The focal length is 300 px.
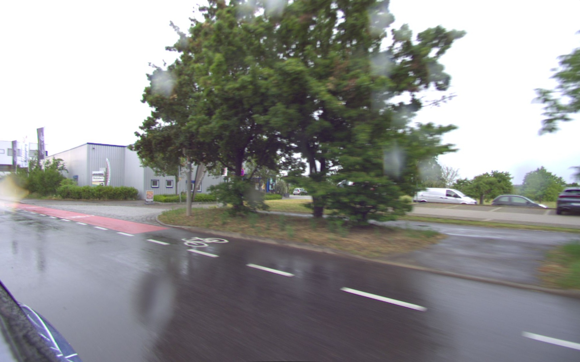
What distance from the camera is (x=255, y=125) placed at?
11572mm

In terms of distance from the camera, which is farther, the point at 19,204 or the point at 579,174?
the point at 19,204

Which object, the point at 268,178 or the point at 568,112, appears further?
the point at 268,178

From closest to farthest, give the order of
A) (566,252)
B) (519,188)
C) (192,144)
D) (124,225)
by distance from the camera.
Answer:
(566,252) < (124,225) < (192,144) < (519,188)

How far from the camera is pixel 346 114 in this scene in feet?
29.1

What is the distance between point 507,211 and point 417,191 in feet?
48.1

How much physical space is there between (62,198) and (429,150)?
3305cm

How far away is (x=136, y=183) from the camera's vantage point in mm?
32298

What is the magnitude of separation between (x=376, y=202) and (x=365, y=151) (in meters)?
1.63

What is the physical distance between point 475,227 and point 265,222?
21.7 ft

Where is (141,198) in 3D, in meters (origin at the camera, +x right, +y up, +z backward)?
(-14.93, -1.84, -31.19)

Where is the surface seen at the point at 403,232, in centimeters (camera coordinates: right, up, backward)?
(311, -134, -794)

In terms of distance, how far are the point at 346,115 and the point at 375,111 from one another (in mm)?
748

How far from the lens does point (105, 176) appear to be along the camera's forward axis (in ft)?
99.7

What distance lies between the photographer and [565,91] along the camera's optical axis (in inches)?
196

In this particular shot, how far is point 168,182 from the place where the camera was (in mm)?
32893

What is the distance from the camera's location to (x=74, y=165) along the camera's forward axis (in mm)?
36065

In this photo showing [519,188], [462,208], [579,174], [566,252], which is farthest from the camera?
[519,188]

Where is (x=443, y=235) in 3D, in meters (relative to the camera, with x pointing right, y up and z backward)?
(4.14, -1.42, -7.88)

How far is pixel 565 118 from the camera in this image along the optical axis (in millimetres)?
5855

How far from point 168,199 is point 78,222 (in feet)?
50.1

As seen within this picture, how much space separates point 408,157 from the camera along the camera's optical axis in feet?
25.4

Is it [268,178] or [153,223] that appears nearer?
[153,223]
